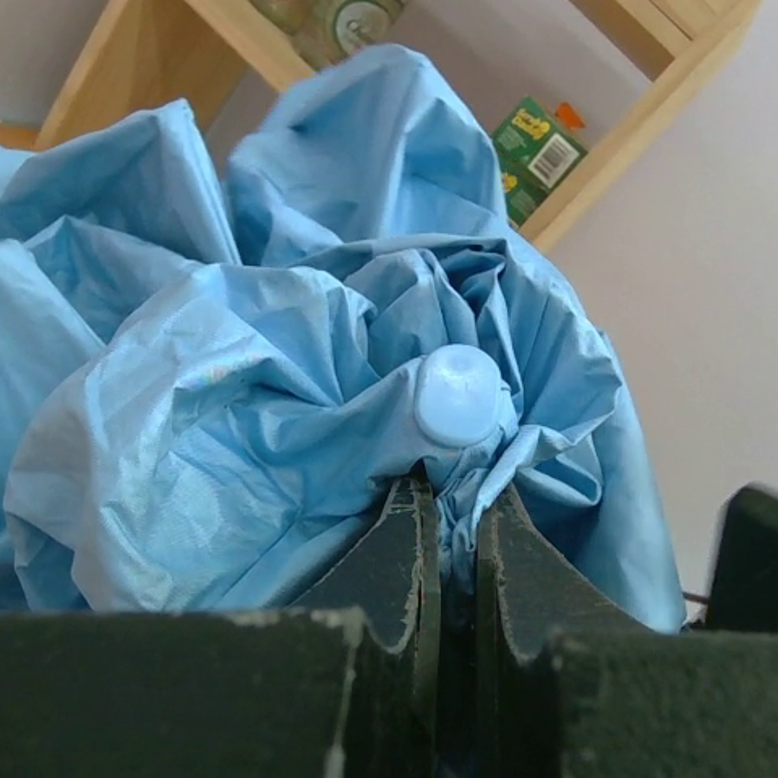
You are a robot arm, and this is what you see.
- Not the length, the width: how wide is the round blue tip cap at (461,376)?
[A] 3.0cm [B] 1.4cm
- B
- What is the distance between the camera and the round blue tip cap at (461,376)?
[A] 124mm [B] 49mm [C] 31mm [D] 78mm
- A
